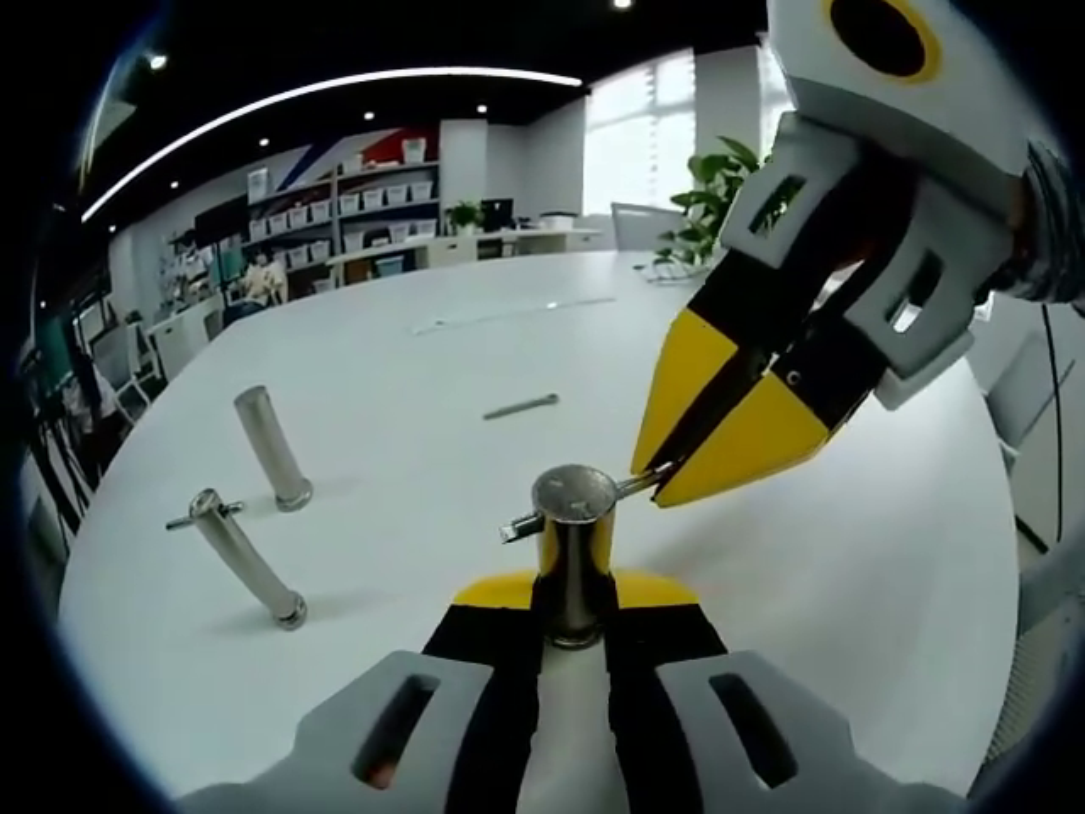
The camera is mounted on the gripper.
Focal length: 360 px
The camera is 12.2 cm above the tabletop.
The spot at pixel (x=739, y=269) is 11.2 cm above the tabletop.
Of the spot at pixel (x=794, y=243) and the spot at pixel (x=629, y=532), the spot at pixel (x=794, y=243) is higher.
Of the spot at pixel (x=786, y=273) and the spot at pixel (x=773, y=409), the spot at pixel (x=786, y=273) is higher.
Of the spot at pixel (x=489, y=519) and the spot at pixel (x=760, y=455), the spot at pixel (x=489, y=519) is lower.
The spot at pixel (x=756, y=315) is 10.2 cm above the tabletop.
